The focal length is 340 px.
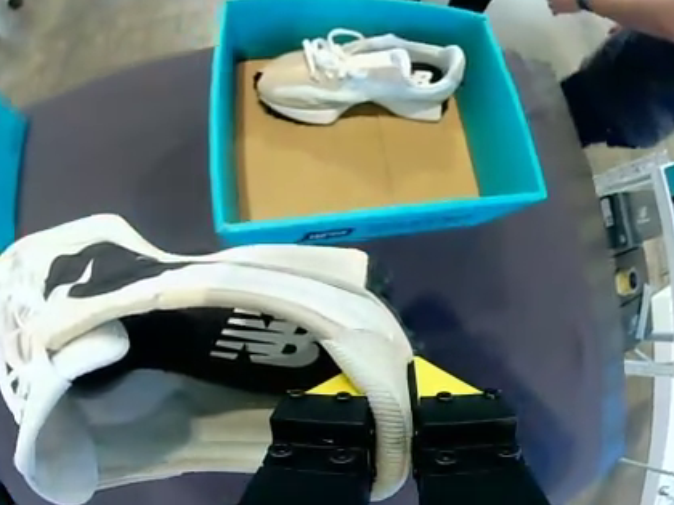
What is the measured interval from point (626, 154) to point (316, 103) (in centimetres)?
251.8

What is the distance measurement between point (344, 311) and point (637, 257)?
160.5 cm

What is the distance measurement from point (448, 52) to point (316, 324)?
43.7 cm

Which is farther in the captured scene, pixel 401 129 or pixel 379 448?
pixel 401 129

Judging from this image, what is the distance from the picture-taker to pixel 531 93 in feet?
1.775

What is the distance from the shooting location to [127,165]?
410 millimetres

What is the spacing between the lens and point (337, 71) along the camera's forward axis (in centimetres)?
37.0

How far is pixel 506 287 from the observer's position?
18.81 inches

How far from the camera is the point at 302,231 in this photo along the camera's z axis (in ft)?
1.101

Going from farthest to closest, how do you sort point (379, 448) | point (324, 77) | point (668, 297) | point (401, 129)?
point (668, 297) → point (401, 129) → point (324, 77) → point (379, 448)

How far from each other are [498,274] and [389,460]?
17.96 inches

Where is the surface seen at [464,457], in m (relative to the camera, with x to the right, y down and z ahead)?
(0.029, 0.051, 0.068)

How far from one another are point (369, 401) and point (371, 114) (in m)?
0.456

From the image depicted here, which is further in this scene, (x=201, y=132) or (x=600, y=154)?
(x=600, y=154)

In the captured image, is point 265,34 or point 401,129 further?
point 401,129

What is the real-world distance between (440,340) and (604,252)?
41.6 cm

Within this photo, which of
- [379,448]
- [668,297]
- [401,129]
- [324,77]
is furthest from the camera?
[668,297]

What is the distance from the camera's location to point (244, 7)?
0.333 m

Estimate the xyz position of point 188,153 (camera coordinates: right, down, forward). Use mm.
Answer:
(-212, -133, 427)

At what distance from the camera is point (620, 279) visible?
0.989 m

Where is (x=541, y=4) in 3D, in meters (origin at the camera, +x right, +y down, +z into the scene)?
(1.517, -1.979, 1.750)

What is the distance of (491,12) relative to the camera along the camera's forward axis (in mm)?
1621

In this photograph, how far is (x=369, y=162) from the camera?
0.461m
